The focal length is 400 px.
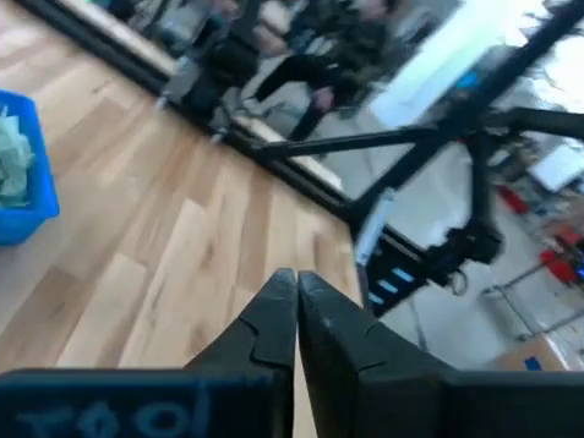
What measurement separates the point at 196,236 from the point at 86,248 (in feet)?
0.464

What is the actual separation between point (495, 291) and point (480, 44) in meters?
2.260

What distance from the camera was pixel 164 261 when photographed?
42.0 cm

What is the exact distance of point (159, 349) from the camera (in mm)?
347

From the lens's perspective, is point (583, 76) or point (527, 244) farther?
point (527, 244)

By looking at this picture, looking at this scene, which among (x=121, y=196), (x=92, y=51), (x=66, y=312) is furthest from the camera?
(x=92, y=51)

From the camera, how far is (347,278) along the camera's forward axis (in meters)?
0.654

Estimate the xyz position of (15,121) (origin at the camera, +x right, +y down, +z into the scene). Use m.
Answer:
(-0.245, -0.086, 0.332)

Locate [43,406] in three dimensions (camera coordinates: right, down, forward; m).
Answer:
(-0.023, 0.018, 0.035)

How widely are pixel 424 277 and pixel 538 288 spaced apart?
12.188 ft

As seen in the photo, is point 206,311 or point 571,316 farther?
point 571,316

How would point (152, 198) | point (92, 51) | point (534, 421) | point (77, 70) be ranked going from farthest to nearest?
point (92, 51)
point (77, 70)
point (152, 198)
point (534, 421)

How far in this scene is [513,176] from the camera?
424.8 centimetres

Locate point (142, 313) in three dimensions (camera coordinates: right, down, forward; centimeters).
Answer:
(-14.0, 8.9, 35.9)

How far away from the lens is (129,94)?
1.957 ft

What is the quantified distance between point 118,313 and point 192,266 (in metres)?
0.114

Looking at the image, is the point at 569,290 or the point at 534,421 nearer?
the point at 534,421

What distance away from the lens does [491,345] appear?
3119 millimetres

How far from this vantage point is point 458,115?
695 millimetres

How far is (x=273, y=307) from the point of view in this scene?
0.272 feet

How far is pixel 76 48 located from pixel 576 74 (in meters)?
4.314

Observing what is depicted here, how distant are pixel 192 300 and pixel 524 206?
4.568 metres

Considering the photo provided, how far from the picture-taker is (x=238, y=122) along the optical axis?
714 mm
